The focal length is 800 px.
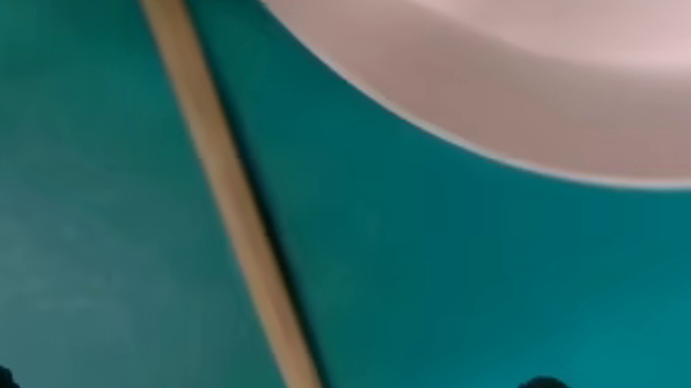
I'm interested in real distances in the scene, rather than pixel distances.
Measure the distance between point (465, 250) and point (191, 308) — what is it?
5.7 centimetres

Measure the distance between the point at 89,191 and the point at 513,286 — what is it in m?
0.089

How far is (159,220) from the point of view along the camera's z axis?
15.1 cm

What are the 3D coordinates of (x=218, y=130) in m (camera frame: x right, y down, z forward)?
(-0.024, -0.012, 0.144)

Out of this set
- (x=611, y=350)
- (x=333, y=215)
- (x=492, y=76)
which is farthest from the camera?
(x=611, y=350)

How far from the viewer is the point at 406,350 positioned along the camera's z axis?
174 mm

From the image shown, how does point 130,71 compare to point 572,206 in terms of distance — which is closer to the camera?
point 130,71

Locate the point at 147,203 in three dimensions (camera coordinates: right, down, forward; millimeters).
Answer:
(-38, 2, 149)

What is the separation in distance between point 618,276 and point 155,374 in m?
0.099

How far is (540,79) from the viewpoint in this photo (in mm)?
140

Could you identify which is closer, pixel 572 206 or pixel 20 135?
pixel 20 135

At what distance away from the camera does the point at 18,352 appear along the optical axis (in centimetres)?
15.8

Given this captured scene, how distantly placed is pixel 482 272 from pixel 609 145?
4.1cm

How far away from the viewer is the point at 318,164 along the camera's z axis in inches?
6.00

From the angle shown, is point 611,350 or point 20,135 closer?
point 20,135

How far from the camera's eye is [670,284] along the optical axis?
17.8 centimetres

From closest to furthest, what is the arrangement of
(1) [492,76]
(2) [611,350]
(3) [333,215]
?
(1) [492,76] < (3) [333,215] < (2) [611,350]

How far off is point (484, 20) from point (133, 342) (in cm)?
9.3

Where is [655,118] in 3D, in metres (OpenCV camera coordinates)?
(0.054, -0.013, 0.143)

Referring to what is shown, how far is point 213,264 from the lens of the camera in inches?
6.18

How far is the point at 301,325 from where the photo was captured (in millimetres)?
168

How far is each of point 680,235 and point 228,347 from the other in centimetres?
9.7

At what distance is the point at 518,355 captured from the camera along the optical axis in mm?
179
